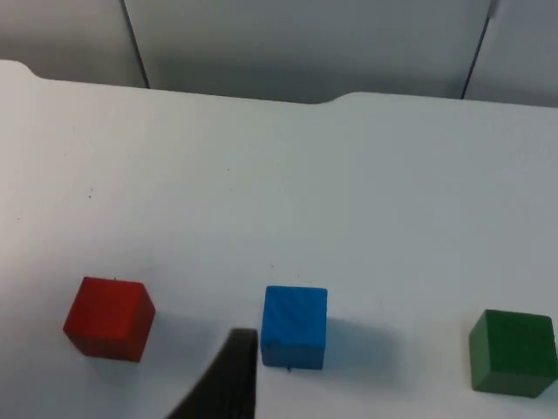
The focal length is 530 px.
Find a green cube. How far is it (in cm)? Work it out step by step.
Location: (513, 351)
Opposite edges: (509, 394), (518, 313)
Apparent span = √((518 − 509)² + (394 − 313)²) = 81 px
Actual span ≈ 6.4 cm
Distance from the camera = focal length × actual span / apparent span = 530 × 6.4 / 81 = 41.9 cm
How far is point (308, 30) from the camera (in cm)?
62.7
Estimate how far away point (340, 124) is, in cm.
61.5
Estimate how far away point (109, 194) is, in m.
0.560
